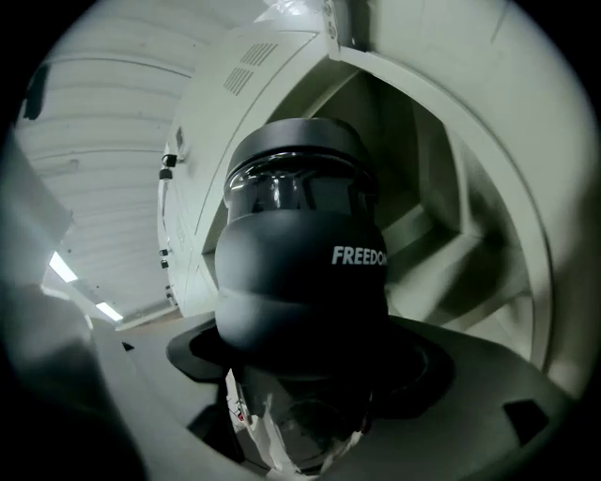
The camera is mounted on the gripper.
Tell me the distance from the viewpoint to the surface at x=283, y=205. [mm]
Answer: 68 mm
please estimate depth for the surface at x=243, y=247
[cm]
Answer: 6.4 cm
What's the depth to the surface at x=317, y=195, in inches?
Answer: 2.7 in
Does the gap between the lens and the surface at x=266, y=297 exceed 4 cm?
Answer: yes
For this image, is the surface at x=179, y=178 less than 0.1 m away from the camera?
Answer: no
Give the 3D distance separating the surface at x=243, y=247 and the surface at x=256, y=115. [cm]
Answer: 10.5 cm
